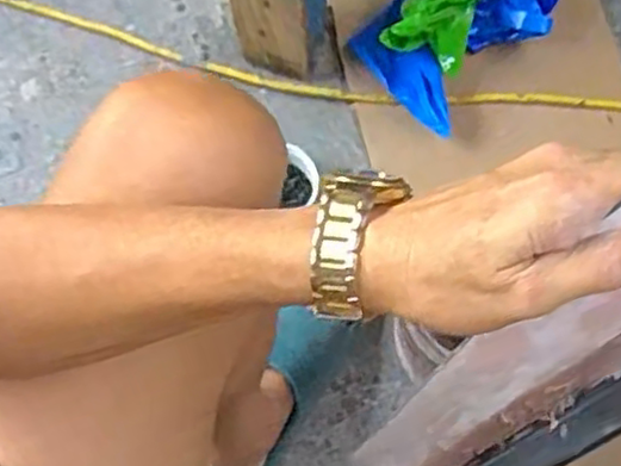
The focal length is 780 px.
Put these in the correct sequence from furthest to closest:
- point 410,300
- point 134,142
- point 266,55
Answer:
point 266,55, point 134,142, point 410,300

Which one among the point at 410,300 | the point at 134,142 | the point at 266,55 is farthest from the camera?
the point at 266,55

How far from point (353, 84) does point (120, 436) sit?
21.84 inches

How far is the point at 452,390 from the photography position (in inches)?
13.12

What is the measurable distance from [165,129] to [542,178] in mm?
190

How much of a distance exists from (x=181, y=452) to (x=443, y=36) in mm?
571

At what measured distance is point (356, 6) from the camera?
0.969 m

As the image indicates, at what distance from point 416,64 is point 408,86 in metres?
0.029

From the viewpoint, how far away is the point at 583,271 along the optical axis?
0.866 ft

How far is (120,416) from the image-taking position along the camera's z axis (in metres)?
0.453

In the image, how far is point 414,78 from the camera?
865 mm

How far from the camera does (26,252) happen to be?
1.116 feet

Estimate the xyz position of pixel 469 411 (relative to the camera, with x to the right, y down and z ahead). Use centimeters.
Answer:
(7.3, 8.2, 34.5)

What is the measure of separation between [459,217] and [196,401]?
9.41 inches

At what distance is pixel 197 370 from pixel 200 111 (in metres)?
0.153

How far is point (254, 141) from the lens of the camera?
38.7 cm

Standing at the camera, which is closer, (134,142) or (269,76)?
(134,142)

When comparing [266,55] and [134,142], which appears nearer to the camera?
[134,142]

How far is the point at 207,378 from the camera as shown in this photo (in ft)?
1.498

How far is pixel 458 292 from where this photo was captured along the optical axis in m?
0.277

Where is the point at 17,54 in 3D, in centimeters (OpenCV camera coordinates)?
(-33.1, -20.3, 98.3)

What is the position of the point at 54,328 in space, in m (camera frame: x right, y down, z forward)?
(-0.105, 0.041, 0.344)
